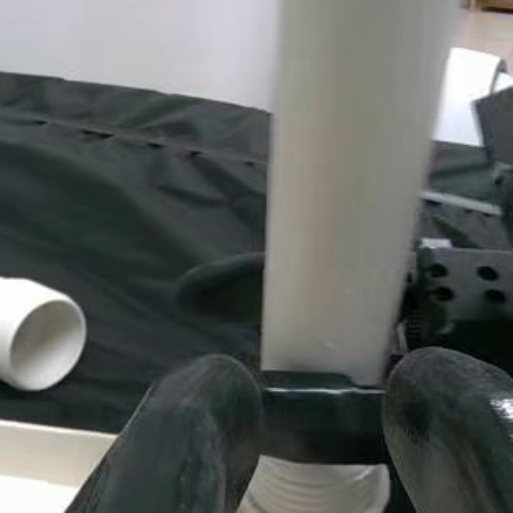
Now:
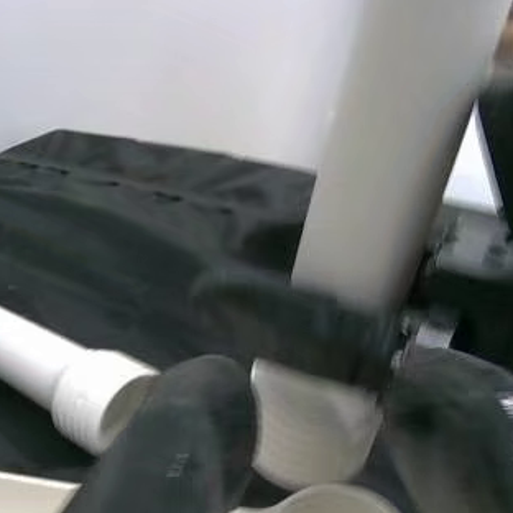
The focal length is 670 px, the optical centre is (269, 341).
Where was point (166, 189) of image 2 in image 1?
[94, 127]
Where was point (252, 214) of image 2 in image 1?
[182, 149]
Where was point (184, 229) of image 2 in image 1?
[111, 165]
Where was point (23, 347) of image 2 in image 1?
out of view
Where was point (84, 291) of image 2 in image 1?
[5, 228]
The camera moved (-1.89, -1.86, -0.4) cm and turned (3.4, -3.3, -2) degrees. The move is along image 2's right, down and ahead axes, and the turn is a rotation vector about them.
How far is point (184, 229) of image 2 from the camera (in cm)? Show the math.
Match in image 1: (111, 165)
Lens distortion: small
With the camera's turn undone = (111, 165) rotated by (-3.4, 3.3, 2) degrees = (158, 204)
Parallax in x = 158 - 184 = -26 px
Pixels from centre = 158 - 269 = -111 px
Depth = (focal length * move right - pixels from centre * move ahead) / parallax = (670 * (-1.89) - (-111) * (-0.4)) / (-26) = (-1266.3 - 44.4) / (-26) = -1310.7 / (-26) = 50.4 cm
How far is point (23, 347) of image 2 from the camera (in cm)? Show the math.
Match in image 1: out of view, so can't triangulate
Depth ~ 31.6 cm
